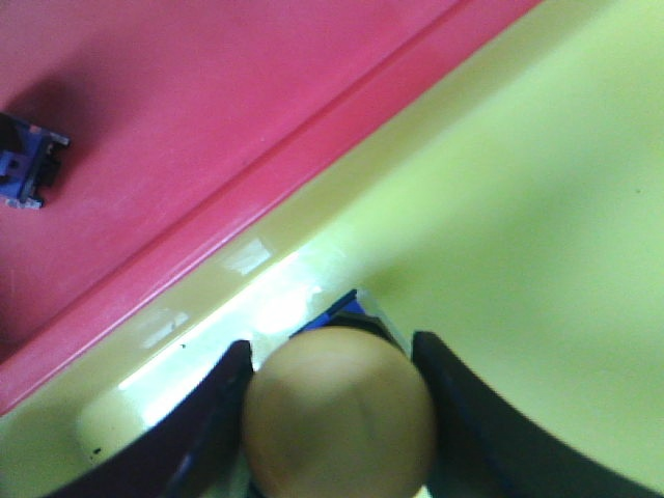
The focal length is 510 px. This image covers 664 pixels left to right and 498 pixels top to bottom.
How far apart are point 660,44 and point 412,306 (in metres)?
0.13

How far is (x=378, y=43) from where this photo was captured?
19.6 centimetres

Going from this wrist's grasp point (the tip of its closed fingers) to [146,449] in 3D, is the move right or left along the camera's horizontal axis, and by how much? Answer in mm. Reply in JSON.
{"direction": "left", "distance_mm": 29}

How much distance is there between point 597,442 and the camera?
0.596 ft

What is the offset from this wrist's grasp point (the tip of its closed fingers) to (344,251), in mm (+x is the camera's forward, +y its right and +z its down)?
(77, 3, -26)

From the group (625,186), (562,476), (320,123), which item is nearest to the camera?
(562,476)

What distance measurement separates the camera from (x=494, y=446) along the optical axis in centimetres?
7.1

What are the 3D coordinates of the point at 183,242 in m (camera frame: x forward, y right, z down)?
(0.168, -0.048, 0.002)

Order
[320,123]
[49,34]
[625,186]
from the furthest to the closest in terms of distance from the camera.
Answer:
[49,34]
[625,186]
[320,123]

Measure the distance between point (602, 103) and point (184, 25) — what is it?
0.528 feet

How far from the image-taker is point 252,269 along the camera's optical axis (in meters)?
0.19

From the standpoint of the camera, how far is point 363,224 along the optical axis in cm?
19.3

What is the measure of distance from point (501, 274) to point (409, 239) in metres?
0.04

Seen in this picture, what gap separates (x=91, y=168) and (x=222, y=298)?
0.07 m

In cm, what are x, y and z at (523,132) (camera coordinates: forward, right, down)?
(18.9, 7.2, -3.9)

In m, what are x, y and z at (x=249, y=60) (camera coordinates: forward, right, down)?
(0.199, -0.031, -0.069)

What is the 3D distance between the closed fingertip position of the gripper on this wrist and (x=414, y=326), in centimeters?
7.9

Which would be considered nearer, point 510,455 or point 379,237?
point 510,455

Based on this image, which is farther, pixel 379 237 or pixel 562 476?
pixel 379 237

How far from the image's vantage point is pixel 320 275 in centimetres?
19.3

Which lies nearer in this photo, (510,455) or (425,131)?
(510,455)

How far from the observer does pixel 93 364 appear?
175mm

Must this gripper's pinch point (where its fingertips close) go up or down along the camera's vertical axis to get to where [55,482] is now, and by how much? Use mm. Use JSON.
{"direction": "down", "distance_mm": 56}

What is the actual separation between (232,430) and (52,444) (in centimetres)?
14.0

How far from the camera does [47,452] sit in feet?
0.61

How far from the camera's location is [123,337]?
17.4cm
